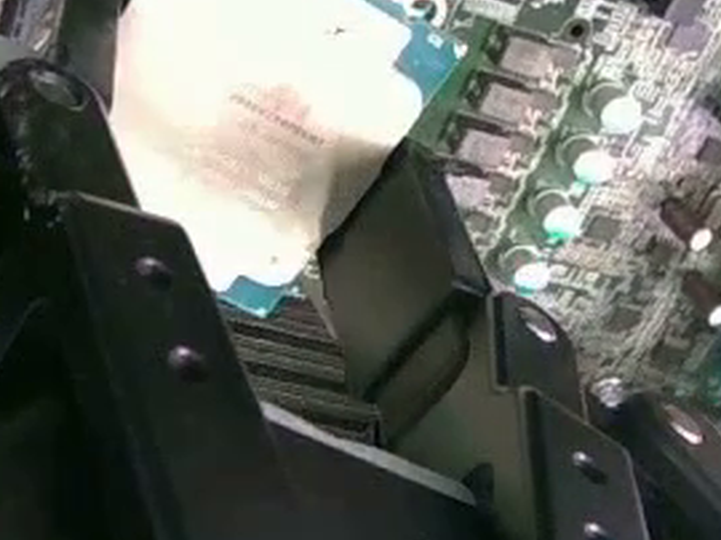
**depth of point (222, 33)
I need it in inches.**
approximately 5.3 inches

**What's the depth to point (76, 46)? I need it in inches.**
approximately 4.8 inches

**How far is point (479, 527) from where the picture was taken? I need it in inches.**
approximately 3.8 inches

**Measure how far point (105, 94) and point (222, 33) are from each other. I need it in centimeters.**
approximately 2.6 centimeters

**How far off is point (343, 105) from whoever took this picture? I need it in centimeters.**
approximately 14.4 centimeters

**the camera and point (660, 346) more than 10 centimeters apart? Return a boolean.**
true

